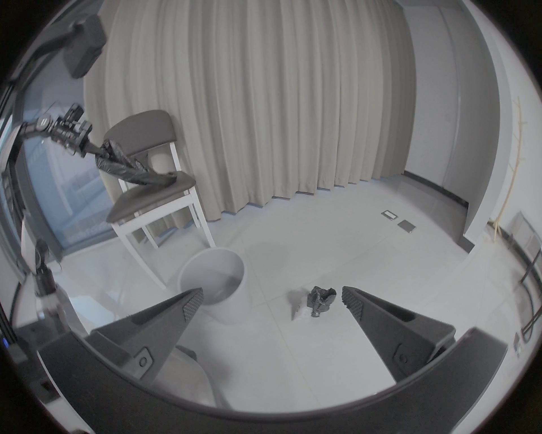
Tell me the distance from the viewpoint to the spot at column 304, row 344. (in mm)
404
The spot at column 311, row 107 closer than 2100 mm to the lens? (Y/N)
Y.
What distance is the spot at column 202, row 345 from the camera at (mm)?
402
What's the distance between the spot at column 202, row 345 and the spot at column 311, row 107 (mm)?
1476
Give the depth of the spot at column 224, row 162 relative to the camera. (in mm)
856
